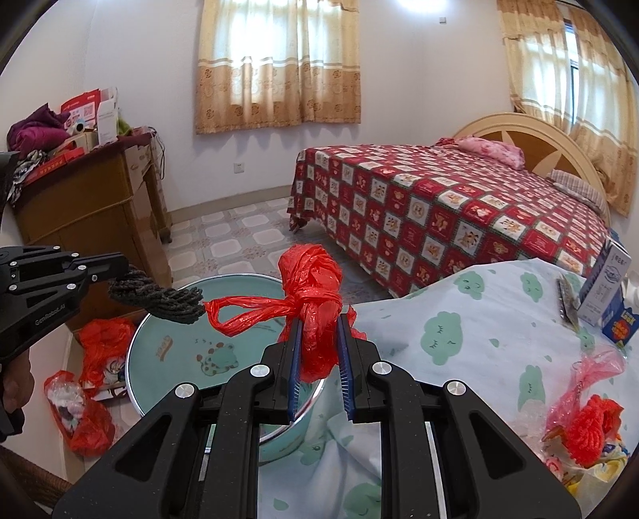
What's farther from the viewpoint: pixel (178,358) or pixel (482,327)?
pixel (178,358)

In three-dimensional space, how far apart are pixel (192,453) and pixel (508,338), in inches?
11.4 inches

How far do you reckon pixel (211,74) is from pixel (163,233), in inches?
49.8 inches

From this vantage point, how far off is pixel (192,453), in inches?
1.8 inches

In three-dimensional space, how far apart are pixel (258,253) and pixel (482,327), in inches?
54.2 inches

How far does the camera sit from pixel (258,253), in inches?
58.2 inches

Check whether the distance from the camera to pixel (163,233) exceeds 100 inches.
no

